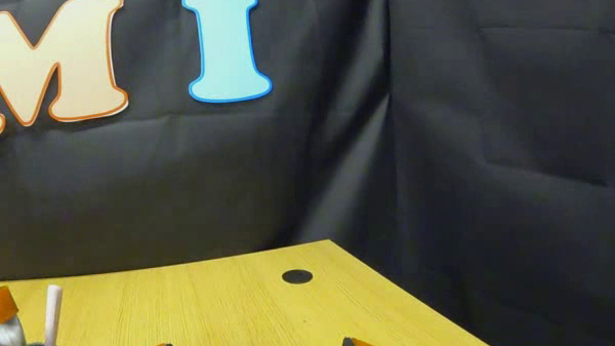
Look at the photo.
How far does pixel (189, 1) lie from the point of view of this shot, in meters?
Pixel (189, 1) sits about 0.593 meters away.

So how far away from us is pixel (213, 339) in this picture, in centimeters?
34.4 centimeters or so.

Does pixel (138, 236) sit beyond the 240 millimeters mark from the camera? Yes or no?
Yes.

